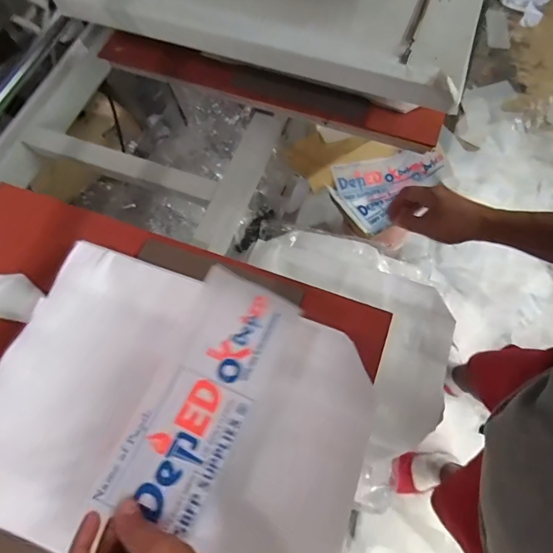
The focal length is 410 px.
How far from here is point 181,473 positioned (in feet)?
1.419

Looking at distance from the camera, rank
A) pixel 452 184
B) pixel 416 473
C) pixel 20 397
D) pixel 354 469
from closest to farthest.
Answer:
pixel 354 469
pixel 20 397
pixel 416 473
pixel 452 184

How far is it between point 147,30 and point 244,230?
24.43 inches

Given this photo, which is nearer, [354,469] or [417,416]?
[354,469]

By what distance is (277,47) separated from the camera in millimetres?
518

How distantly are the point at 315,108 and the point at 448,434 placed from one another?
3.607 ft

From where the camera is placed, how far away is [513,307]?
139.1cm

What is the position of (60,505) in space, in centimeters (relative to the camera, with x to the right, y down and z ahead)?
(-21.7, 23.0, 48.2)

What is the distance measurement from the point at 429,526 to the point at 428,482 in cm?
11.4

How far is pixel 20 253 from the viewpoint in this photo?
60.8 centimetres

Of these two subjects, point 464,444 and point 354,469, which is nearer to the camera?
point 354,469

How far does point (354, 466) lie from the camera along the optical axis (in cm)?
46.6

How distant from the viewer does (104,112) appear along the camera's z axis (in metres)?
1.418

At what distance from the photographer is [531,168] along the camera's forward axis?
155.8cm

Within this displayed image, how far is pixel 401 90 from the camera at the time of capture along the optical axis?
0.510 metres

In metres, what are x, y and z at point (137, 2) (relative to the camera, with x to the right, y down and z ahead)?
(-0.199, -0.397, 0.576)

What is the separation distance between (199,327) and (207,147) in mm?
843

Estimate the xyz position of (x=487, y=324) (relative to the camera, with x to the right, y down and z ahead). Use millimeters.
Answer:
(756, 166, 1402)

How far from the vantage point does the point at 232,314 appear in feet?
1.722

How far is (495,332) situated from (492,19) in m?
1.596

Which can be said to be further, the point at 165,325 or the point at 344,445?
the point at 165,325

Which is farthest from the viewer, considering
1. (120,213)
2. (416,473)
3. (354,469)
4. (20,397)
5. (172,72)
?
(416,473)

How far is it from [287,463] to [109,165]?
0.572 m
